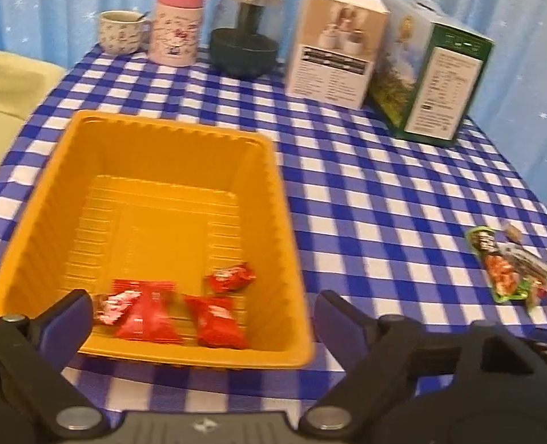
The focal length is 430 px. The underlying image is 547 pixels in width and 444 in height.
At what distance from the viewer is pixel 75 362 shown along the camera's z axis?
0.931 ft

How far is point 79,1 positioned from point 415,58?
88.0cm

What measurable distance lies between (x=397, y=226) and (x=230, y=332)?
10.97 inches

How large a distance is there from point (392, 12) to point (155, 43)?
1.402 ft

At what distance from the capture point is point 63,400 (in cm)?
6.1

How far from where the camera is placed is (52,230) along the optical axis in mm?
320

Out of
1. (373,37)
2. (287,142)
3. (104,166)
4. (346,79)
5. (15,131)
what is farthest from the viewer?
(15,131)

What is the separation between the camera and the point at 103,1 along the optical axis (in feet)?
3.100

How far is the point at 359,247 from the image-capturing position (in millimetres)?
466

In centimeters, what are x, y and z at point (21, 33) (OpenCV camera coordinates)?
(-75.9, -57.9, 104.8)

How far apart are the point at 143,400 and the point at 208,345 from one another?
6.5cm

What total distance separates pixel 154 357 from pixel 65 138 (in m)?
0.243

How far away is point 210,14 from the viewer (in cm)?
69.0

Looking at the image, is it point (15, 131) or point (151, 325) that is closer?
point (151, 325)

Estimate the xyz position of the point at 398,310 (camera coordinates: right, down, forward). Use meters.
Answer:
(0.127, 0.089, 0.410)

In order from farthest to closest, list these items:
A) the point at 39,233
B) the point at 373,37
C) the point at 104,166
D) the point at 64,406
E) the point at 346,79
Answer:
the point at 346,79 → the point at 373,37 → the point at 104,166 → the point at 39,233 → the point at 64,406

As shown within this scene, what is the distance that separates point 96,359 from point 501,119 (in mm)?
1074

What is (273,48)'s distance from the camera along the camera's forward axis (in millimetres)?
707

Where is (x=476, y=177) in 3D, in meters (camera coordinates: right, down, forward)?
(0.342, -0.068, 0.654)

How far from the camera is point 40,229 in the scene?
0.296 m

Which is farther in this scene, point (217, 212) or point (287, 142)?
point (287, 142)

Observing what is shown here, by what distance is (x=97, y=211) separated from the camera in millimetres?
402
